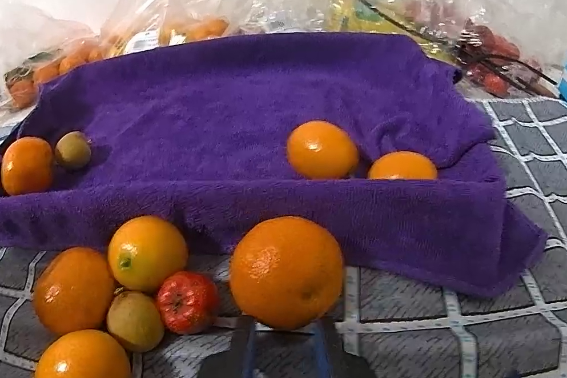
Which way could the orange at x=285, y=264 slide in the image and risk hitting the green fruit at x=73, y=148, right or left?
left

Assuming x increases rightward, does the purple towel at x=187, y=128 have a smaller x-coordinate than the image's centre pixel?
yes

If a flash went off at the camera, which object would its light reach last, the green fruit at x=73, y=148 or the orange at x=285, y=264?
the green fruit

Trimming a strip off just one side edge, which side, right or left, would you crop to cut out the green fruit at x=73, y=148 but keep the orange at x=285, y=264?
left

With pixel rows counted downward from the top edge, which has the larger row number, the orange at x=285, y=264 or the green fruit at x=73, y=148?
the orange

